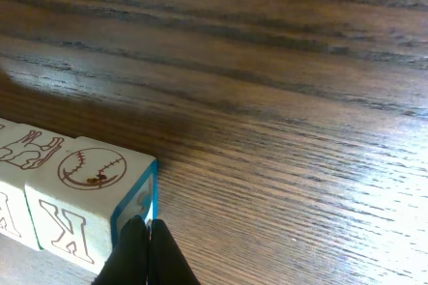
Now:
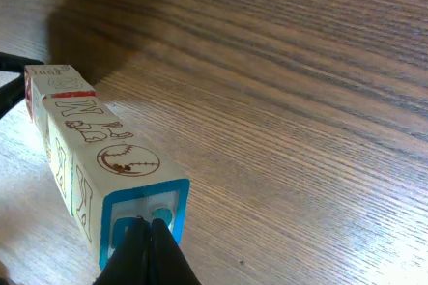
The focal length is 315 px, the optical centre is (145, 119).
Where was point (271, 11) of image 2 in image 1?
out of view
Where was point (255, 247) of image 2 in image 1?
hidden
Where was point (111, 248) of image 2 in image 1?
on the gripper
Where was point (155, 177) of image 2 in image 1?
moved
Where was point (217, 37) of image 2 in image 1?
out of view
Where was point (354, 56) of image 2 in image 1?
out of view
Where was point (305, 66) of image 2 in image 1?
out of view
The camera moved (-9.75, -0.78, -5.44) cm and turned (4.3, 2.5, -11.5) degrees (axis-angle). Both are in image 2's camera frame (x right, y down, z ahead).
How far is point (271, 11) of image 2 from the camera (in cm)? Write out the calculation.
In image 1: out of view, so can't triangulate
Depth by eye ≈ 14.8 cm
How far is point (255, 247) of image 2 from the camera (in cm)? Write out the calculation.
In image 1: hidden, so can't triangulate
Depth by eye ≈ 19.0 cm
